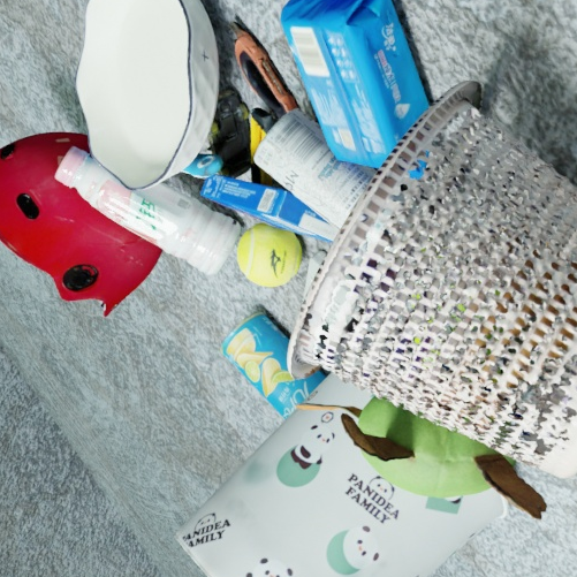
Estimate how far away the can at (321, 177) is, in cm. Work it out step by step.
Opposite edges: (269, 130), (356, 201)
Physical size across the line of sight: about 9.2 cm
Size in pixels = sqrt((356 - 269)^2 + (201 - 130)^2) = 112 px
Focal length: about 1060 px
Distance from the camera = focal length * physical size / size in pixels = 1060 * 9.2 / 112 = 87.1 cm
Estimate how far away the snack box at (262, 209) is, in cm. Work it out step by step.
Opposite edges: (204, 179), (336, 231)
Physical size across the line of sight: about 12.8 cm
Size in pixels = sqrt((336 - 204)^2 + (231 - 179)^2) = 142 px
Distance from the camera = focal length * physical size / size in pixels = 1060 * 12.8 / 142 = 95.5 cm
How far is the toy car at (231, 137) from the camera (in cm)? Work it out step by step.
Opposite edges: (229, 86), (233, 177)
Physical size across the line of sight: about 8.7 cm
Size in pixels = sqrt((233 - 229)^2 + (177 - 86)^2) = 91 px
Distance from the camera = focal length * physical size / size in pixels = 1060 * 8.7 / 91 = 101.3 cm
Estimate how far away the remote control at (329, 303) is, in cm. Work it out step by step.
Opposite edges: (345, 266), (305, 361)
Physical size across the line of sight: about 10.6 cm
Size in pixels = sqrt((345 - 305)^2 + (361 - 266)^2) = 103 px
Distance from the camera = focal length * physical size / size in pixels = 1060 * 10.6 / 103 = 109.1 cm
